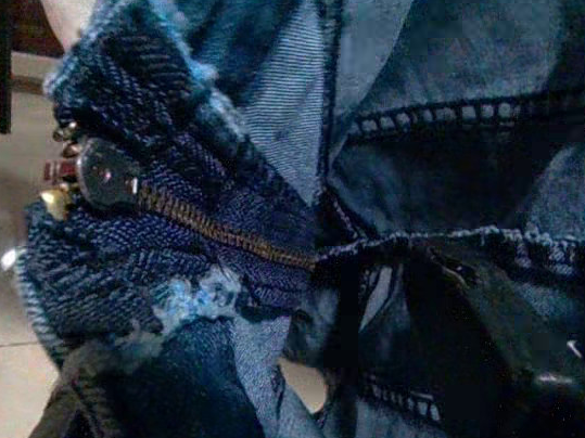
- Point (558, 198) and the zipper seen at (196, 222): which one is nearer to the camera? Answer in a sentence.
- The zipper seen at (196, 222) is in front.
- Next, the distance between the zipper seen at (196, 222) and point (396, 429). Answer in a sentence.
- The distance is about 9.5 centimetres.
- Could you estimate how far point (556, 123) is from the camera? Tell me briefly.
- Somewhere near 10.9 centimetres.
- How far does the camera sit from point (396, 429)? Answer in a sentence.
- That's 12.9 centimetres.
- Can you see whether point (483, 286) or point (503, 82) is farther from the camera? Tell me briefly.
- Point (503, 82).
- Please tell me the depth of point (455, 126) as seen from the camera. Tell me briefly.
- Estimated at 11.7 centimetres.
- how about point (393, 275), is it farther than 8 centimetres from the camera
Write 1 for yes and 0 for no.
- 1
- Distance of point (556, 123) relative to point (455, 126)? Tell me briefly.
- ~2.3 centimetres
